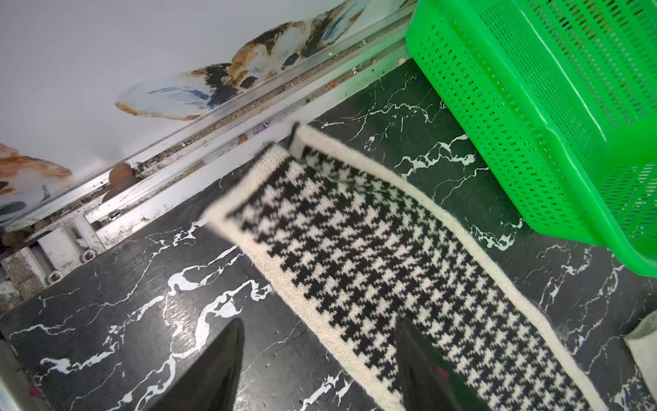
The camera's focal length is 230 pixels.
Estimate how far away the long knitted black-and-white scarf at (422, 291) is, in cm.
24.3
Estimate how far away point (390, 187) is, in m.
0.251
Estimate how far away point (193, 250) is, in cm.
21.2
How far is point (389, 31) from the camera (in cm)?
30.7
